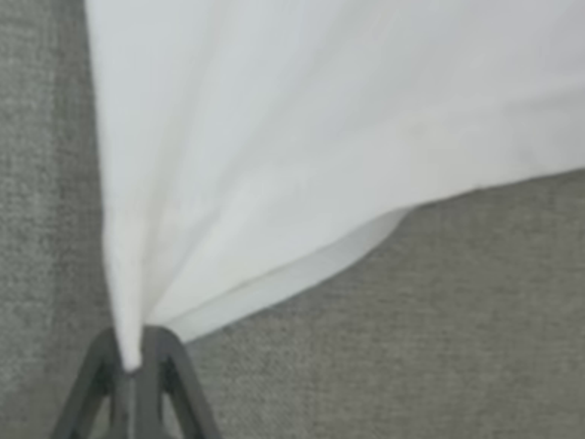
Prompt: Checking: how far is the spot at column 346, row 301 from my camera right now?
Response: About 13.3cm.

Prompt: At what distance from the camera does the spot at column 262, row 225 appear?
Response: About 12.3cm.

Prompt: Taking the spot at column 112, row 15 as the reference, how far behind it is the spot at column 363, row 20 in depth?
Response: About 2.7cm.

Prompt: I want the depth gap: how far behind the spot at column 221, row 69 is the spot at column 399, row 280?
Response: About 2.0cm.

